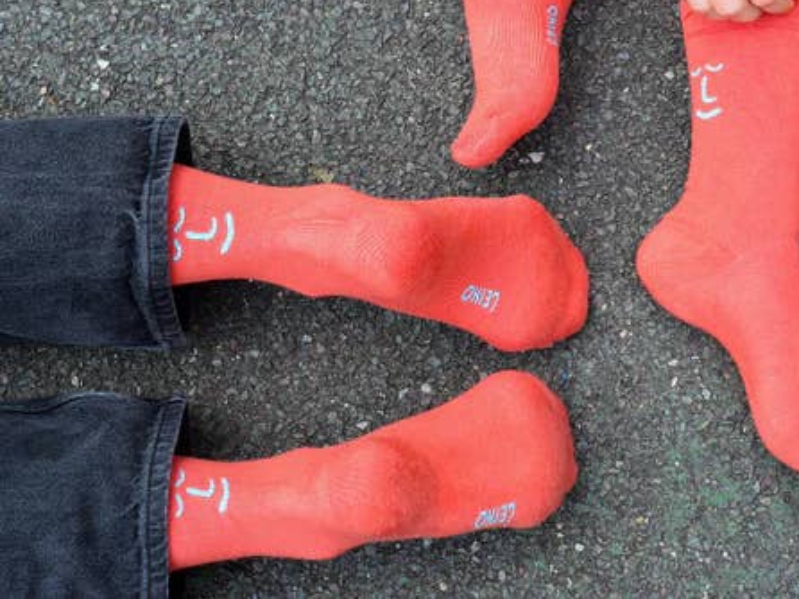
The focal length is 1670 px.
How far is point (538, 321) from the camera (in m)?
1.27
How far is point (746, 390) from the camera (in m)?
1.27
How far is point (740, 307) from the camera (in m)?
1.24
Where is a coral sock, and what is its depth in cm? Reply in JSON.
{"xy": [760, 234], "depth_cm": 123.3}
